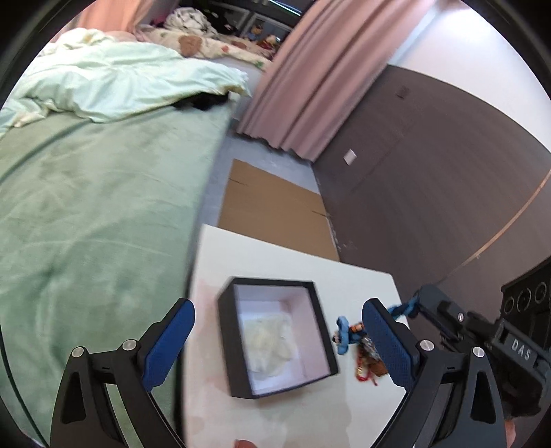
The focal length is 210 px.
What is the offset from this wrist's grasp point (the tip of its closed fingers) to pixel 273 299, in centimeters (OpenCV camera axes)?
(-0.4, 4.1, 13.3)

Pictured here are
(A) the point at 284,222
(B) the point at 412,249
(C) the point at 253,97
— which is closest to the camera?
(B) the point at 412,249

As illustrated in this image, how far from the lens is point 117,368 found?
0.157 ft

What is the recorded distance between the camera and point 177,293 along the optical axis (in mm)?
223

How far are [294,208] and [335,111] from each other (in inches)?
33.21

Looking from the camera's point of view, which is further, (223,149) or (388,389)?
(223,149)

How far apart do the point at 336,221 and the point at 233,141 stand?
0.926 metres

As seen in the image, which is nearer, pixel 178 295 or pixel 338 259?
pixel 178 295

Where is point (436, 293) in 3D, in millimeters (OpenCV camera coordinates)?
(117, 39, 120)

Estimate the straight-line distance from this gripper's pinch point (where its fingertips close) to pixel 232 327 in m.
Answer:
0.081

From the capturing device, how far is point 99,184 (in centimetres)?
22.6

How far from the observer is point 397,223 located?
2.857 feet

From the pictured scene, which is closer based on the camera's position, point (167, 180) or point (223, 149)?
point (167, 180)

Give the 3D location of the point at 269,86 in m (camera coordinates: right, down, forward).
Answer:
(-0.052, -1.052, 1.177)

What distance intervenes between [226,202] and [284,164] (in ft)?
2.469

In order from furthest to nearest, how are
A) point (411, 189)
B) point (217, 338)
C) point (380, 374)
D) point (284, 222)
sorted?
point (284, 222), point (411, 189), point (380, 374), point (217, 338)

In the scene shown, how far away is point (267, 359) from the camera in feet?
0.705

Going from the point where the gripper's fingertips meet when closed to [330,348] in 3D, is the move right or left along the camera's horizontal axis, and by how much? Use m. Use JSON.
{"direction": "right", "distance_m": 0.060}

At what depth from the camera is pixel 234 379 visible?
167mm

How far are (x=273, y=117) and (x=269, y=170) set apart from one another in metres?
0.430

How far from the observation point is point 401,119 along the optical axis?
0.931 meters

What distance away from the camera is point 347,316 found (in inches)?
12.84

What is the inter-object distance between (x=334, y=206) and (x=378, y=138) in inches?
21.09

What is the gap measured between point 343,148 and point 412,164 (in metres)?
0.663

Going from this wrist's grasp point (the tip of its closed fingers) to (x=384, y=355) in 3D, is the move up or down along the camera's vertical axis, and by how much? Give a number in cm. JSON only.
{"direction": "down", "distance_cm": 1.8}

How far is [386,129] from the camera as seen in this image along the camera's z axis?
1.038 m

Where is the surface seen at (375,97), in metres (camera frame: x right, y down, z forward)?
(0.716, -1.033, 1.163)
